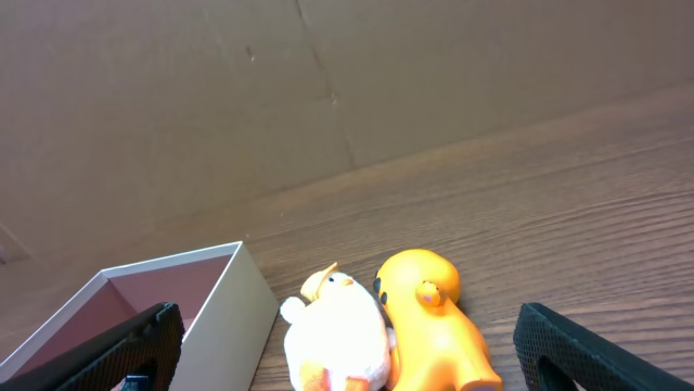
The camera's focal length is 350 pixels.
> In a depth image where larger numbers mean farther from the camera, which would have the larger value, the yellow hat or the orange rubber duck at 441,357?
the yellow hat
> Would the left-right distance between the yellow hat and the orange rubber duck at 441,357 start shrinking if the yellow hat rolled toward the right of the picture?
yes
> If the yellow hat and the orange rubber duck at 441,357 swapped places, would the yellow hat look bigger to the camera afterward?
yes
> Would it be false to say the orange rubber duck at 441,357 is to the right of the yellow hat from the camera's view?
no
